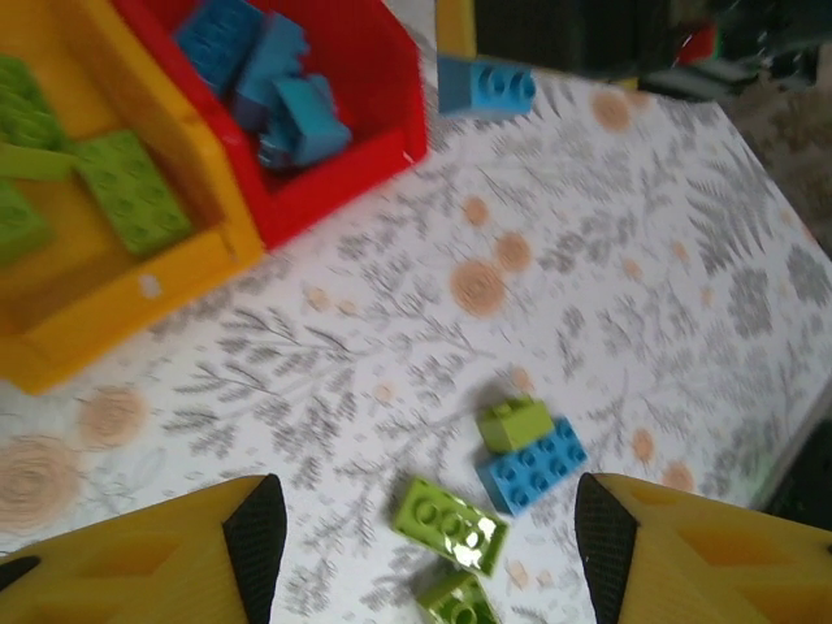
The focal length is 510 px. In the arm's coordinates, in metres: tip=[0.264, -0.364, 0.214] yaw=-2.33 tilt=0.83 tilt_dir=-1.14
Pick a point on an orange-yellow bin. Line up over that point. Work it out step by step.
Orange-yellow bin: pixel (124, 302)
Going straight down, the gripper lands at: (291, 483)
Error right in the picture ≈ -0.083 m
Error up in the picture ≈ 0.079 m
Picture right, in the arm's axes = (cos(yaw), sin(yaw)) = (cos(-2.33), sin(-2.33)) = (-0.688, -0.725)
Picture up, in the arm's axes = (-sin(yaw), cos(yaw)) = (0.725, -0.688)
Move = error right * picture right + error up * picture up = -0.083 * (-0.688, -0.725) + 0.079 * (0.725, -0.688) = (0.114, 0.006) m
Goal = tip + move = (0.264, -0.364) + (0.114, 0.006) = (0.378, -0.358) m
Distance to move = sqrt(0.114^2 + 0.006^2) = 0.114 m
Lined up already (within 0.02 m)? 0.114 >= 0.02, so no
